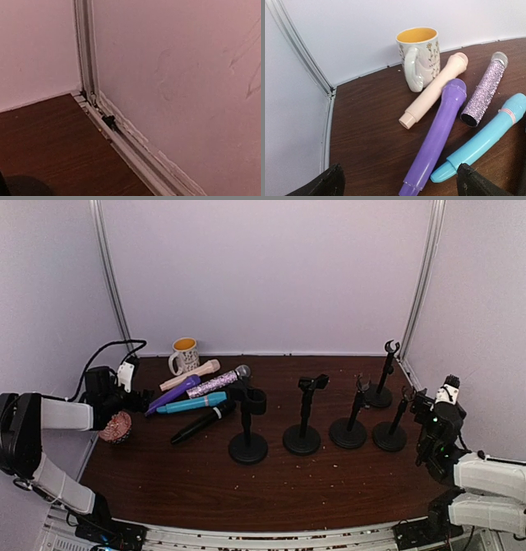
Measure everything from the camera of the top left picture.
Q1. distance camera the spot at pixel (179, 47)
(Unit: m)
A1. Roughly 0.326 meters.

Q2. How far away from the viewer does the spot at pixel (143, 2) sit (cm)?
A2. 36.6 centimeters from the camera.

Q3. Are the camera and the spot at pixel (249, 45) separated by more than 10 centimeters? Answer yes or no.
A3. yes

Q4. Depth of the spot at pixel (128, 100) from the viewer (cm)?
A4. About 49.1 centimeters from the camera.

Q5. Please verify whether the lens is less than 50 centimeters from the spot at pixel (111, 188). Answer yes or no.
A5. yes

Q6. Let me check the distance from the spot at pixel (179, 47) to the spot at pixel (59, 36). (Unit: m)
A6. Around 0.299 meters.

